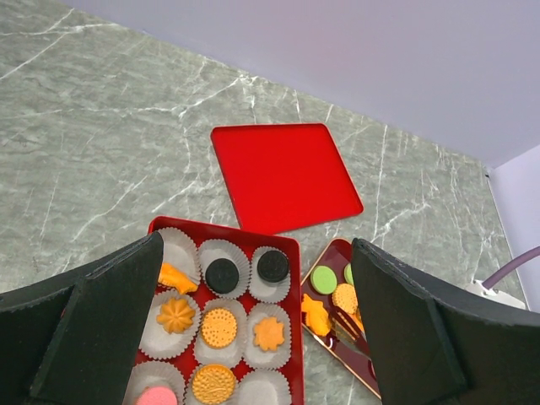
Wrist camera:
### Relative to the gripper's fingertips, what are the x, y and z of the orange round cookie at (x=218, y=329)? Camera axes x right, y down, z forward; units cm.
(-5.8, 13.9, 26.5)

